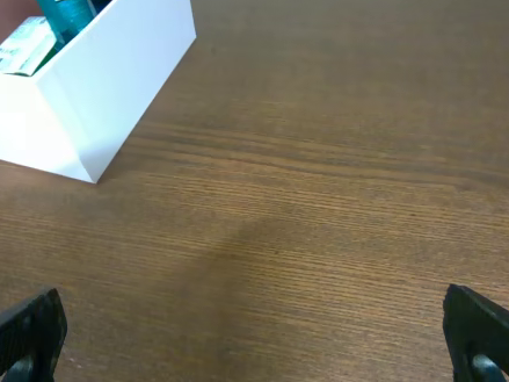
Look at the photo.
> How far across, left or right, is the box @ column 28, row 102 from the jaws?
12.6 cm left.
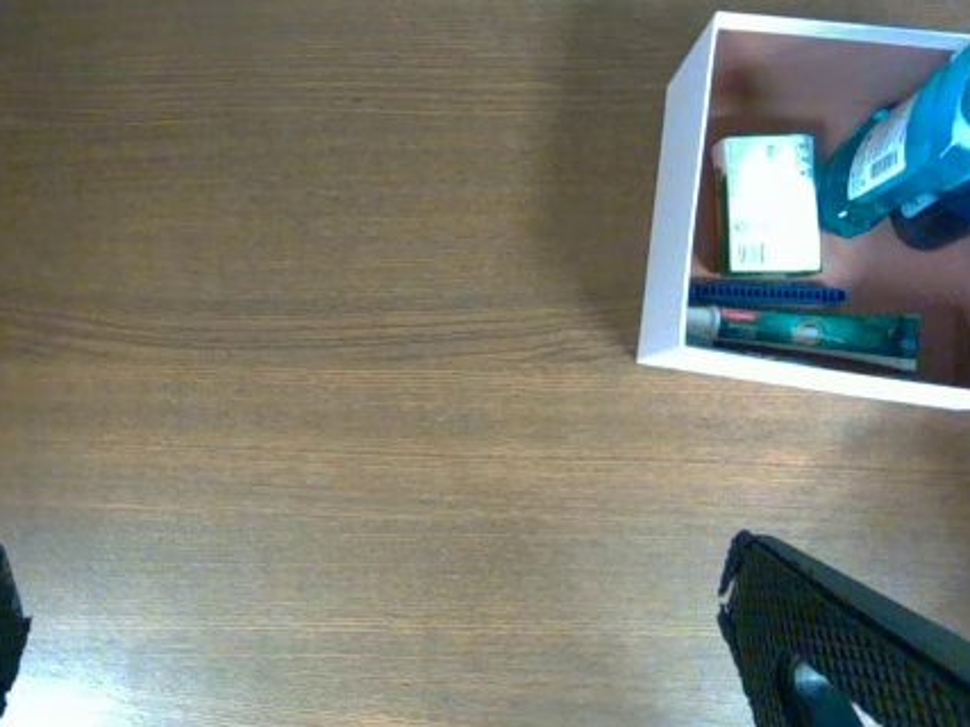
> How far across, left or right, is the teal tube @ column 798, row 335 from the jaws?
25.1 cm right.
